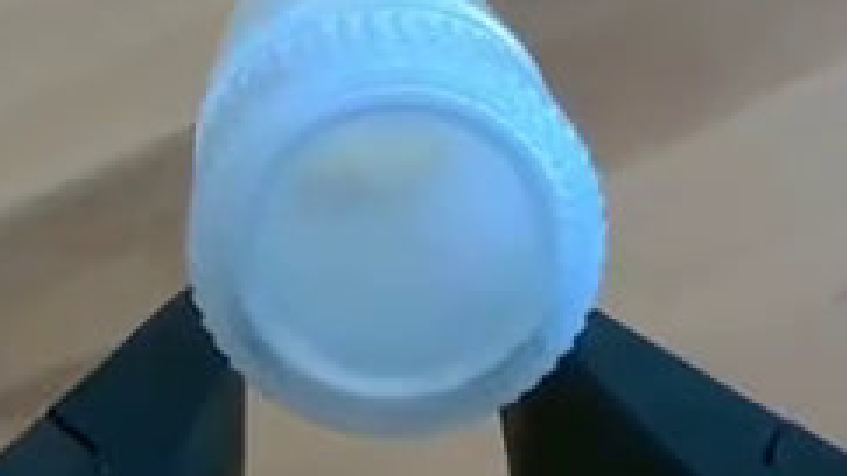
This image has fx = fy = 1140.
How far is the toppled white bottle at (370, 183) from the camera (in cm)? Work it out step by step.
Physical span: about 2.8 cm
Opposite edges: (197, 183), (596, 183)
Apparent span = 596 - 197 = 399 px
Depth = focal length * physical span / apparent span = 1140 * 2.8 / 399 = 8.0 cm
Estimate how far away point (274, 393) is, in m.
0.085
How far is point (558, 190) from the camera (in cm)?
7.9
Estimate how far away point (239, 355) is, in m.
0.083
